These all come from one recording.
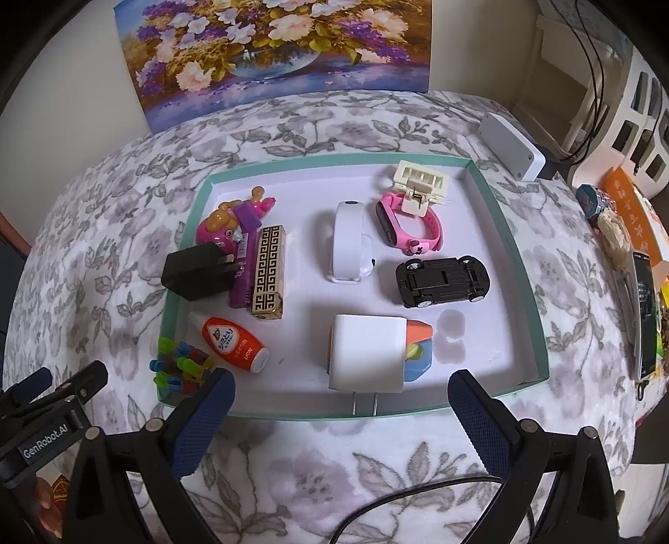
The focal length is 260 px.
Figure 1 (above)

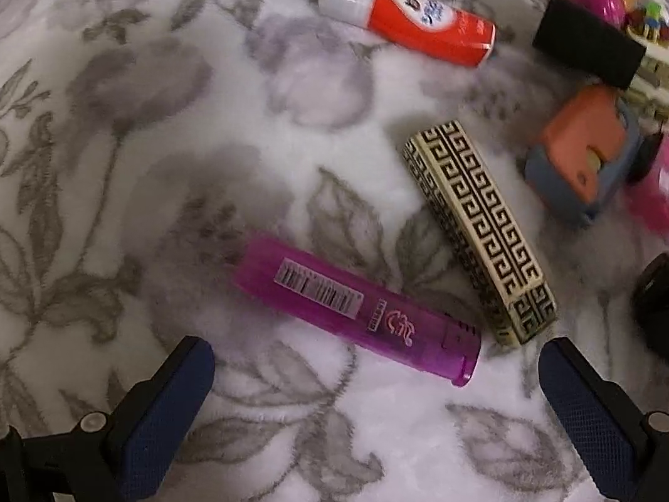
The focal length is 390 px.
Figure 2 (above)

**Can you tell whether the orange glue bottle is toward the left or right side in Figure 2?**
Right.

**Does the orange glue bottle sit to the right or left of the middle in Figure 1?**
Left.

